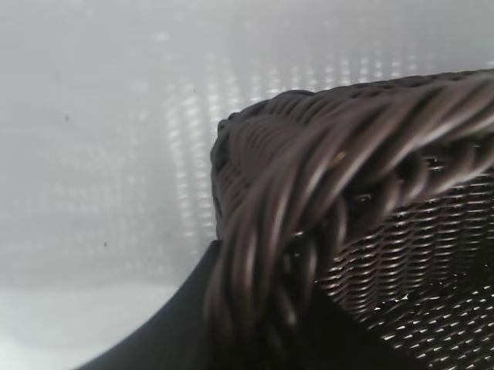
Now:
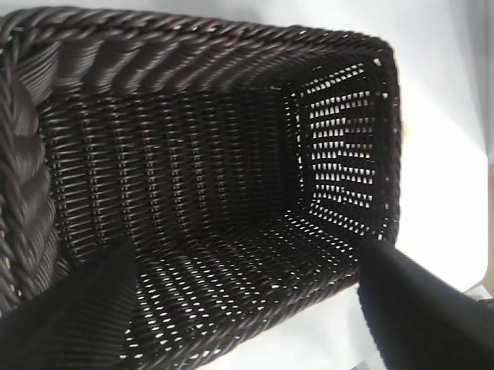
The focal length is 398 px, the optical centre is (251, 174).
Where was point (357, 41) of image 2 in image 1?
out of view
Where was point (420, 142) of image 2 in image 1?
out of view
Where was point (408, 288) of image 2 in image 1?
on the gripper
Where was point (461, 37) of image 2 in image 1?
out of view
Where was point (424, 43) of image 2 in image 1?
out of view
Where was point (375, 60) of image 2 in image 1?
out of view
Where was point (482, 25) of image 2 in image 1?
out of view
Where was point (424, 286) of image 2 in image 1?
on the gripper
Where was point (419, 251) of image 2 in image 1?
out of view
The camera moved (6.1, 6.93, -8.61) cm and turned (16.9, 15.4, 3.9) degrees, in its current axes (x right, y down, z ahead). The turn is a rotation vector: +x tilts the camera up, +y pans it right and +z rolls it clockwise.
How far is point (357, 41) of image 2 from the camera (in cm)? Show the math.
Same point in image 1: out of view, so can't triangulate
Estimated depth ≈ 28.3 cm
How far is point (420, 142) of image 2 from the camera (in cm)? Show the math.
Same point in image 1: out of view, so can't triangulate
Estimated depth ≈ 51.1 cm
